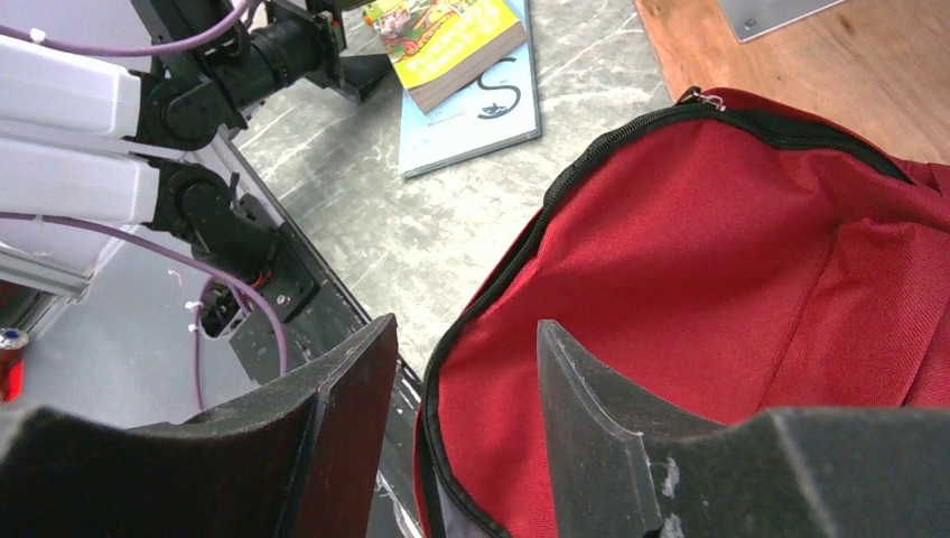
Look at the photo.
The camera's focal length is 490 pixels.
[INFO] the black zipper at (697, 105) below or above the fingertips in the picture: above
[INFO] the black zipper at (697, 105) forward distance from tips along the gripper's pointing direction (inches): 5.8
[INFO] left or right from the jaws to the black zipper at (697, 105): right
